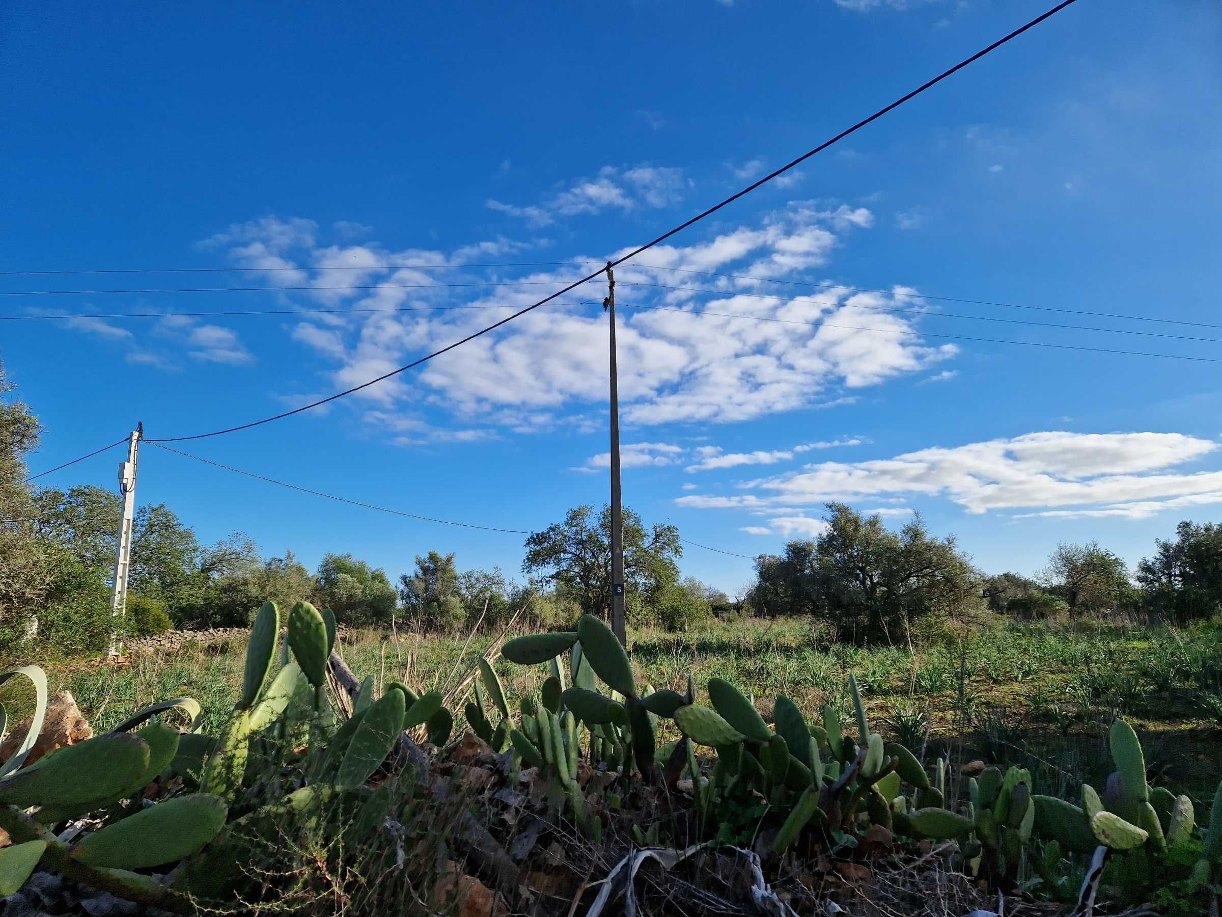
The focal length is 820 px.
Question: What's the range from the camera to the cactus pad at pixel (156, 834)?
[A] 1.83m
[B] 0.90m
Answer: A

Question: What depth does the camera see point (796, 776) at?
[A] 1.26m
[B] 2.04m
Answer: B

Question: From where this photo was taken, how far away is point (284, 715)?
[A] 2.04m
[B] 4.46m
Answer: A

